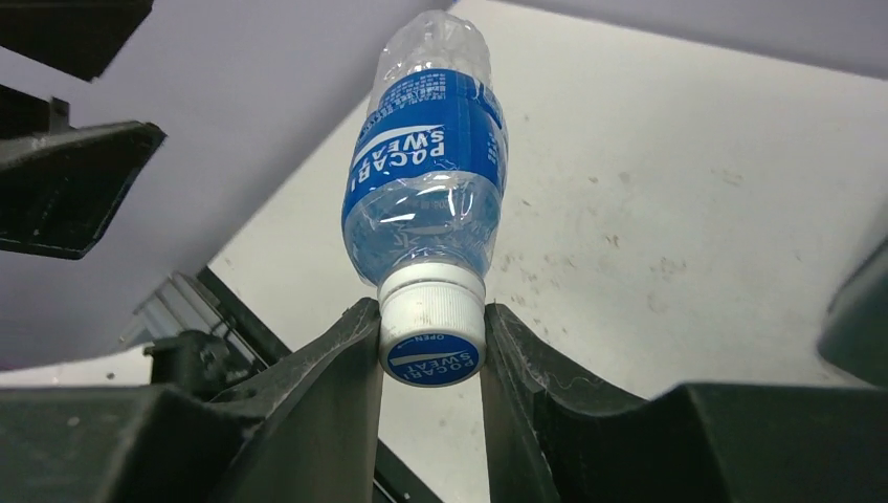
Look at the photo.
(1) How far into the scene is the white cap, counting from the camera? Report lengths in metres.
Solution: roughly 0.117 metres
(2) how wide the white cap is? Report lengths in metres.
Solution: roughly 0.027 metres
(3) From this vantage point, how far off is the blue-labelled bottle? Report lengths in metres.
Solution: roughly 0.138 metres
